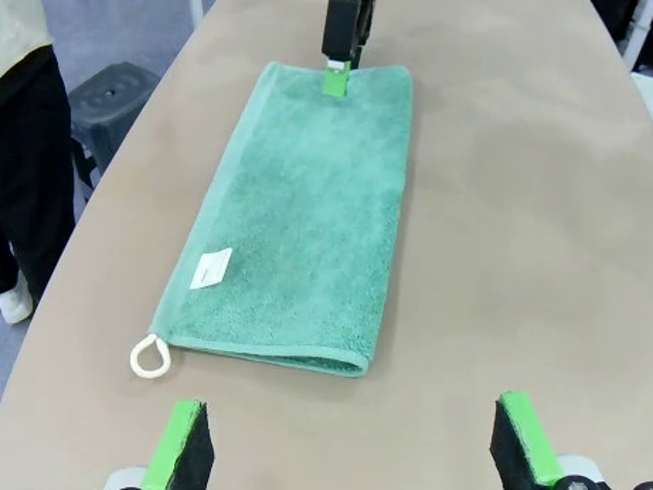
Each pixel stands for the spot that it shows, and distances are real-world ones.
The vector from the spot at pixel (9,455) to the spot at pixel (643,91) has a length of 1031mm.
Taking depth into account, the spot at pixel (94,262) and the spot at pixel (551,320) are 376mm apart.
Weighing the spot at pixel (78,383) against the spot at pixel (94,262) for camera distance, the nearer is the spot at pixel (78,383).
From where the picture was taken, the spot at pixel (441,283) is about 391mm away.
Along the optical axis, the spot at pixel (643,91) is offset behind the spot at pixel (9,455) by 478mm.
